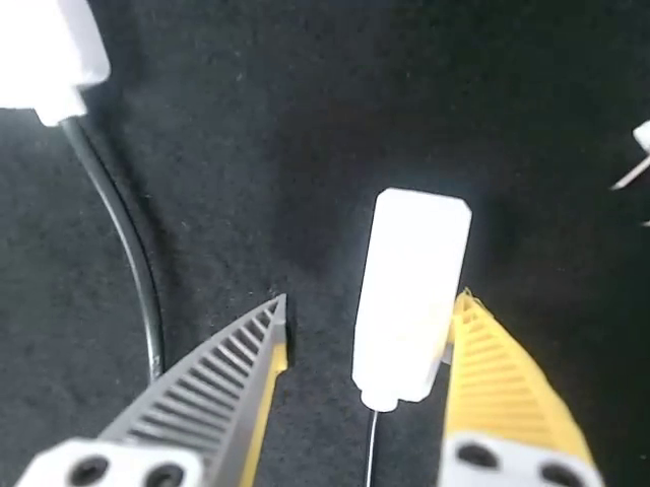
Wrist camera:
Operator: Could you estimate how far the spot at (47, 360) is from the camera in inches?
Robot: 6.2 inches
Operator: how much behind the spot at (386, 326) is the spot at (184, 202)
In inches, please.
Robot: 1.0 inches
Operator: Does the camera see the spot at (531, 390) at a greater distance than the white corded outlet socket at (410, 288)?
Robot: no
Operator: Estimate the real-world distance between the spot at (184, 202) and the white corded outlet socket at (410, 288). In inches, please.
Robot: 2.9 inches
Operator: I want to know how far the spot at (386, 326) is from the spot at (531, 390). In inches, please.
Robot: 1.4 inches
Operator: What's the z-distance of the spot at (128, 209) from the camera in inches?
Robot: 5.6 inches
